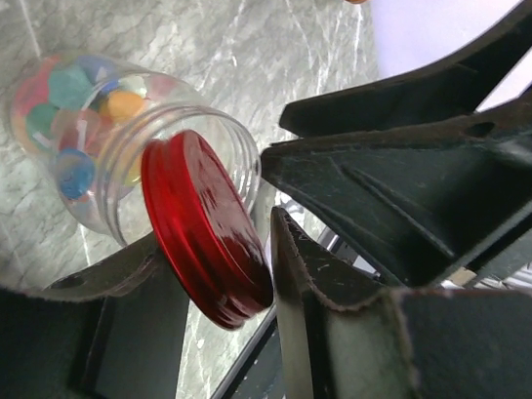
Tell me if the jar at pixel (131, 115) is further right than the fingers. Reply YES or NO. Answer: NO
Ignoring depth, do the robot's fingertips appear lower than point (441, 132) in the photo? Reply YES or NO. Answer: YES.
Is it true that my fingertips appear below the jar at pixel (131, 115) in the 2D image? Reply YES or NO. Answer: YES.
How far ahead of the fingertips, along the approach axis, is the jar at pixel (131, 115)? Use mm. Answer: In the gripper's forward direction, the gap from the tips to the jar at pixel (131, 115) measures 48 mm.
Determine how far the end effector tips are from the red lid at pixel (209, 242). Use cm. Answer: The separation between the fingertips and the red lid at pixel (209, 242) measures 5.4 cm.
